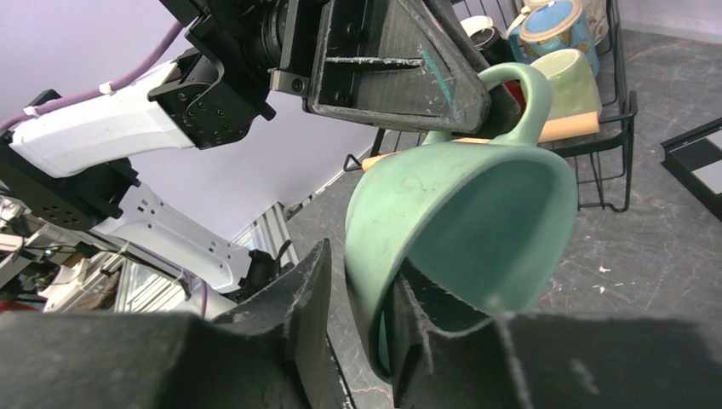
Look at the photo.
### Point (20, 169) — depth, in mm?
~341 mm

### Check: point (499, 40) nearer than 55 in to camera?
yes

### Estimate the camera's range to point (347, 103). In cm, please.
~17.2 cm

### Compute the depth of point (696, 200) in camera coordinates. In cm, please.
~41.2 cm

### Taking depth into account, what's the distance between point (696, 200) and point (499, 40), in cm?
~34.0 cm

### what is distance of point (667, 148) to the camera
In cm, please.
~42.7 cm

